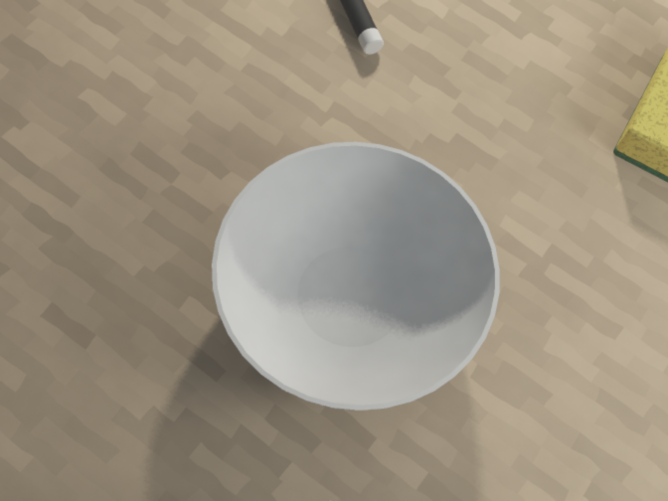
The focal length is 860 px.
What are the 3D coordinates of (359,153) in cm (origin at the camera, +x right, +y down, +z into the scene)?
(1.7, -6.7, 59.4)

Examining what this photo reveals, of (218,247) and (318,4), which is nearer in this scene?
(218,247)

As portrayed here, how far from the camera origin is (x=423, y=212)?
1.989ft

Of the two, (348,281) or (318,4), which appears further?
(318,4)

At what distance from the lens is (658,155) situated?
0.636 meters

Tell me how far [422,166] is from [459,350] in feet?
0.418

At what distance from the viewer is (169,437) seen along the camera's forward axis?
55.9 cm

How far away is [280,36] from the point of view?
2.260ft

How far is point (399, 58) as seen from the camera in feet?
2.255

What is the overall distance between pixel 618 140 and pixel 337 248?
0.782ft

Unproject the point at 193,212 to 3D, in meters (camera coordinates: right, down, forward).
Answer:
(-0.101, -0.028, 0.623)

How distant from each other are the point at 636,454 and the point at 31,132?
19.12 inches

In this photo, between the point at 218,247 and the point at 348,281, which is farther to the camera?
the point at 348,281

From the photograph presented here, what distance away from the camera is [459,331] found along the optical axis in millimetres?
569

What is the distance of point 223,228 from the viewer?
558mm

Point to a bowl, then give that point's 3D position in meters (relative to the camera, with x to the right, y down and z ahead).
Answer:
(355, 275), at (0.015, 0.018, 0.606)

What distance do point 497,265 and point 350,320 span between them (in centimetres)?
10.8

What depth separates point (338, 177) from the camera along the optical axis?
607 mm
